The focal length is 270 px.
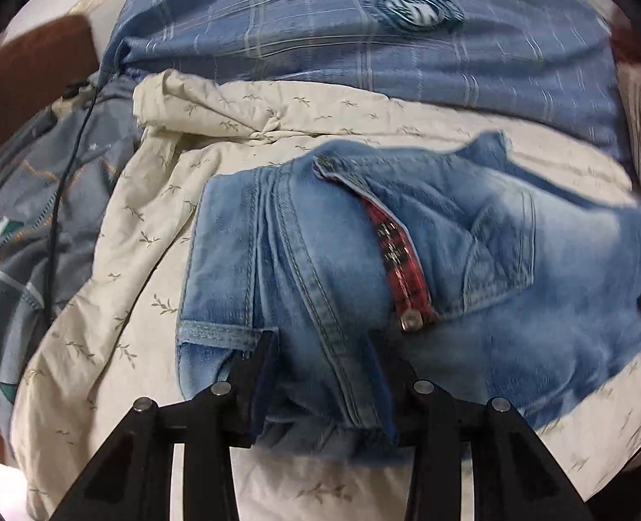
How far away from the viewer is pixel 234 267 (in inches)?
4.66

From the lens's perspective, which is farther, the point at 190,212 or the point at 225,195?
the point at 190,212

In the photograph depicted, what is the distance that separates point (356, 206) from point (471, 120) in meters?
0.310

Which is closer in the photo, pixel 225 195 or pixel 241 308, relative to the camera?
pixel 241 308

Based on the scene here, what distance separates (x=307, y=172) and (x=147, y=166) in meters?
0.201

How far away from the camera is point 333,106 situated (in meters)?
0.325

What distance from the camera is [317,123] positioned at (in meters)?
0.310

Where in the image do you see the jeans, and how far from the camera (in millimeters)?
(407,266), 116 millimeters

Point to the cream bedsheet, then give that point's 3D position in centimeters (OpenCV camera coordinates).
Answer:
[115, 301], at (-15.6, 2.9, 15.7)

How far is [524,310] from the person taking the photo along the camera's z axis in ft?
0.338

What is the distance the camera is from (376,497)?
0.088 m

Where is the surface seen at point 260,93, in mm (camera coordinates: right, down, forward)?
(-84, -237, 317)

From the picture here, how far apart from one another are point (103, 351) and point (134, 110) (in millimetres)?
252

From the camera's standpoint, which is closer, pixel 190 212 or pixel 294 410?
pixel 294 410

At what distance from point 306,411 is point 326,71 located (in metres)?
0.395

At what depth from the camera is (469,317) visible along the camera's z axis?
0.352 ft

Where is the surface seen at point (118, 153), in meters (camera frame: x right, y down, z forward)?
(-0.224, -0.121, 0.215)

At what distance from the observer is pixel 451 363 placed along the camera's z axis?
9.9 centimetres

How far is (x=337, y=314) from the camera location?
10.7 centimetres
